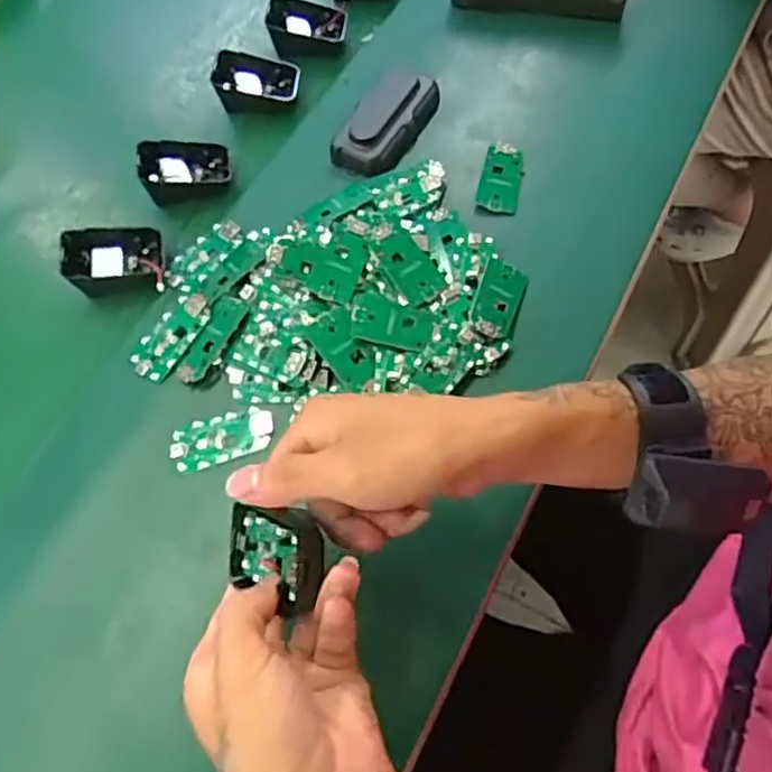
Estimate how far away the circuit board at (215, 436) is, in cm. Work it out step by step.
Edges: (169, 454), (275, 424)
True size ≈ 7.0 cm
Size in the image = √((275 − 169)² + (454 − 424)²) = 110 px
Focal length ≈ 720 px
Depth = focal length × true size / size in the image = 720 × 7.0 / 110 = 45.8 cm
